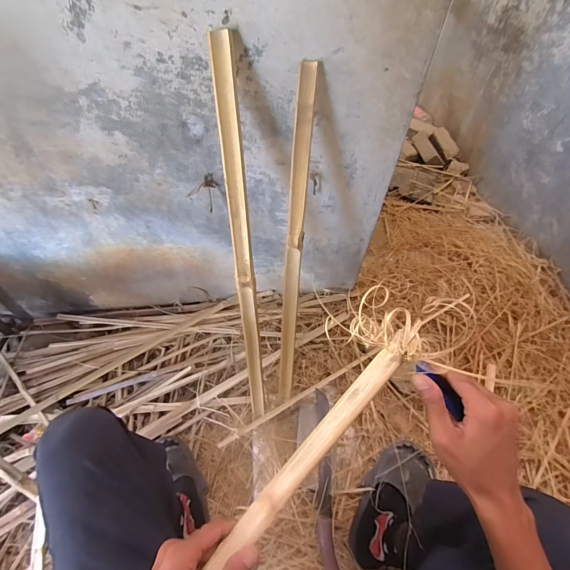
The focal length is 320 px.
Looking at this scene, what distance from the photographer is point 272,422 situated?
2.967 feet

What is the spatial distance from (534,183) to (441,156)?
461mm

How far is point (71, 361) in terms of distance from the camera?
0.945 metres

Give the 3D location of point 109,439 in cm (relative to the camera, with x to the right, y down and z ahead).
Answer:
(-24.5, 21.4, 43.9)

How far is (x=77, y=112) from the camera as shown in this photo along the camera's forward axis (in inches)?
22.02

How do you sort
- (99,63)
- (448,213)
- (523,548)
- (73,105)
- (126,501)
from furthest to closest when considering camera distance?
(448,213), (73,105), (99,63), (126,501), (523,548)

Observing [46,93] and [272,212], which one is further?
[272,212]

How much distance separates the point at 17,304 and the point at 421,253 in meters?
1.449

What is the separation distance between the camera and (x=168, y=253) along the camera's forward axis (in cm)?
89.4

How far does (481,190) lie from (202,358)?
1.352 metres

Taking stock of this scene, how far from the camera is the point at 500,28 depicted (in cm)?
127.8

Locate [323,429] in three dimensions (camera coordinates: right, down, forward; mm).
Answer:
(41, 159, 368)

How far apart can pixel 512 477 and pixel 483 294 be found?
0.897 m

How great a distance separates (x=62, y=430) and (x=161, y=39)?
0.594 meters

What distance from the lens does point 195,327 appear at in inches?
40.01

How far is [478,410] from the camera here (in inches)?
13.23

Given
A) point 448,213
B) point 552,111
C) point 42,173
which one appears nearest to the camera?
point 42,173

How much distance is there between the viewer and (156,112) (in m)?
0.577

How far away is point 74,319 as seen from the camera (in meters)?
1.042

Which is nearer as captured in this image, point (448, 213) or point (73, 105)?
point (73, 105)

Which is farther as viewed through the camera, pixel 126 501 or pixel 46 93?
pixel 46 93

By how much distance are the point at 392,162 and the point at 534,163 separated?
82.2cm

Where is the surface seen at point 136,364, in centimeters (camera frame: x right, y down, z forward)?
(-46.8, 24.7, 98.4)
